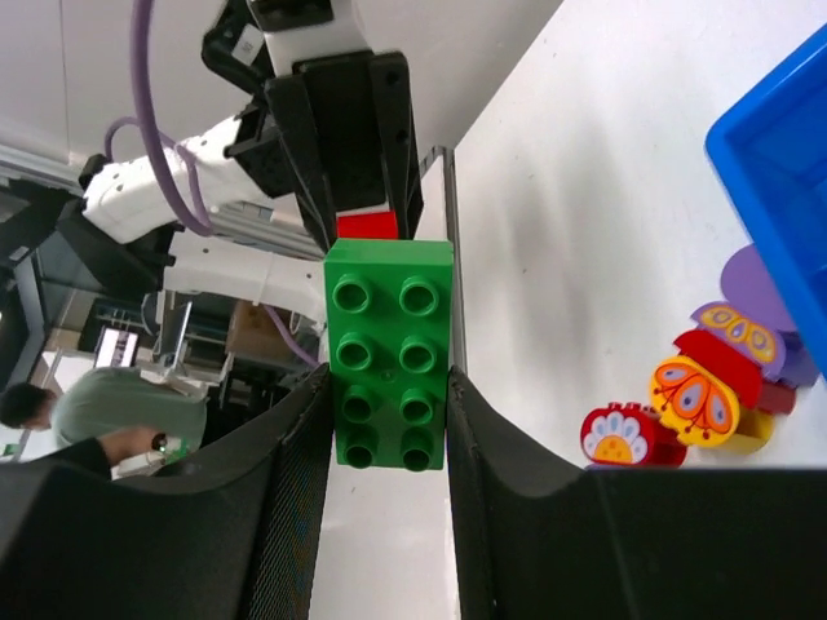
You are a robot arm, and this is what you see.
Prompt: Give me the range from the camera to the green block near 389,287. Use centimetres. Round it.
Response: roughly 12cm

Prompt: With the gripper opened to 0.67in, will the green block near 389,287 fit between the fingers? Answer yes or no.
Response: no

